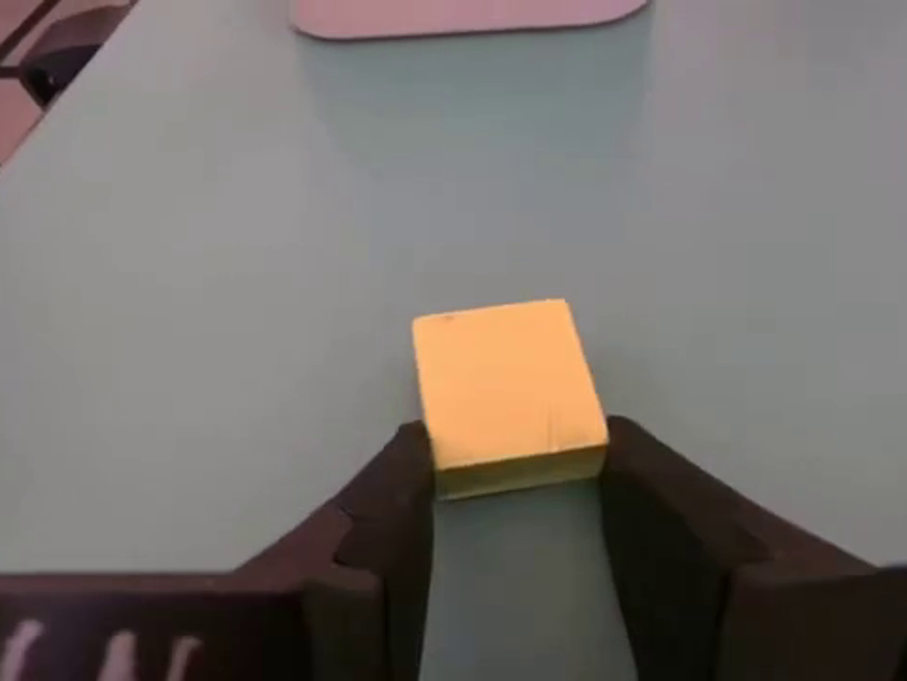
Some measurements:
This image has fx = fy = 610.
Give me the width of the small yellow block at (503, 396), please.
2.9 centimeters
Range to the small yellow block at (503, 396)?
10.4 centimeters
